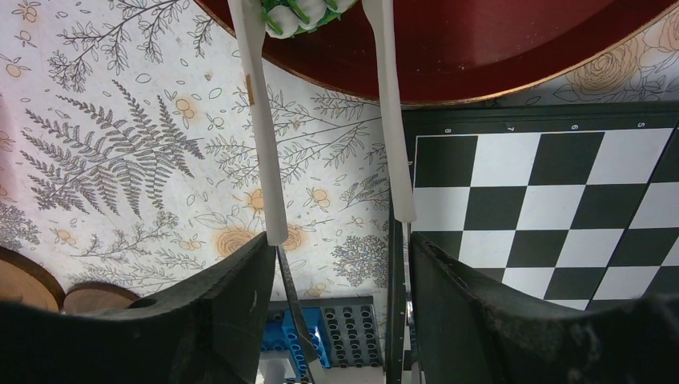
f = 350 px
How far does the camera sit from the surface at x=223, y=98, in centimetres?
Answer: 21.8
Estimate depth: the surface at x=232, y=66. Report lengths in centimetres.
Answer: 20.7
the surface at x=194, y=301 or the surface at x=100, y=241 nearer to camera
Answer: surface at x=194, y=301
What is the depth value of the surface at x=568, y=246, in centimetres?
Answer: 24.2
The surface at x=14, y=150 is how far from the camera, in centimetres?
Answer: 24.9
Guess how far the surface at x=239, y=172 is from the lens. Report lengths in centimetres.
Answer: 24.8
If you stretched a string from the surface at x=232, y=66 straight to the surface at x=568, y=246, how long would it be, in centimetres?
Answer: 25.5
